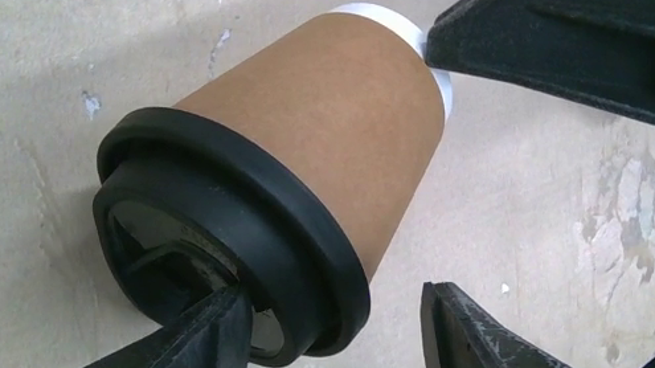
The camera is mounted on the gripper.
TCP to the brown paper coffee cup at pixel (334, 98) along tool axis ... 4.4 cm
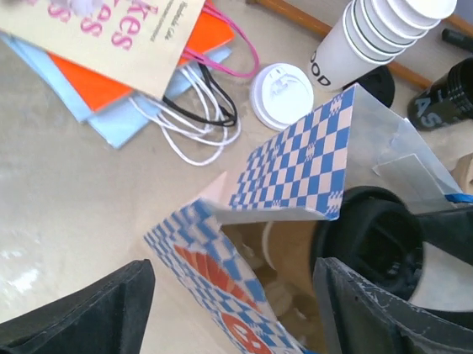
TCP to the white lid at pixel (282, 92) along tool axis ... 35.1 cm
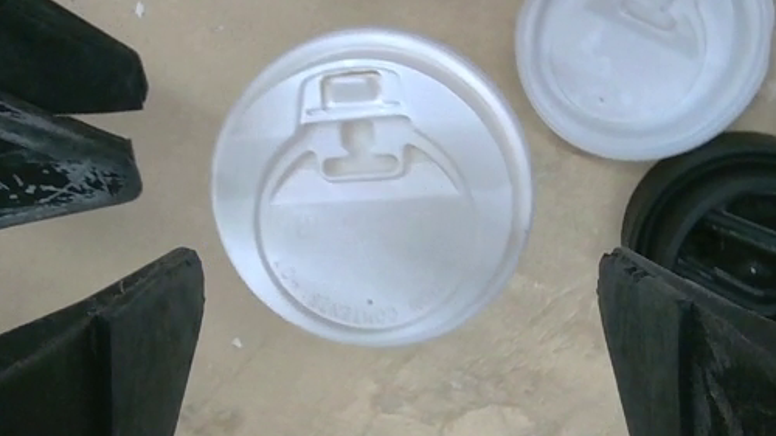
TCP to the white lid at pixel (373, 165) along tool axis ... 3.3 cm
